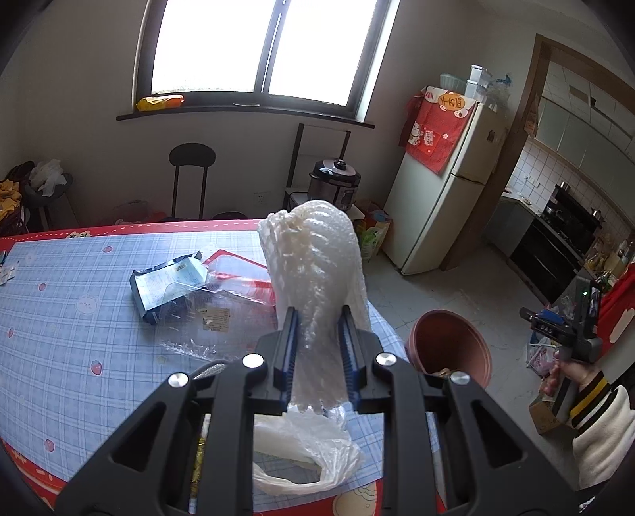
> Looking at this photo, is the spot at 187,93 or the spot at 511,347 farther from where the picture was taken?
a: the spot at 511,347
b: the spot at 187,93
a
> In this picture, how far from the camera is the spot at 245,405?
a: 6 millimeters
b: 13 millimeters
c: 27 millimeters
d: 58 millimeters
d
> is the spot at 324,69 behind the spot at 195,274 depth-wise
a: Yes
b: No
a
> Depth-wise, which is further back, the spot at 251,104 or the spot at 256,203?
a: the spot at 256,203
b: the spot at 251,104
a
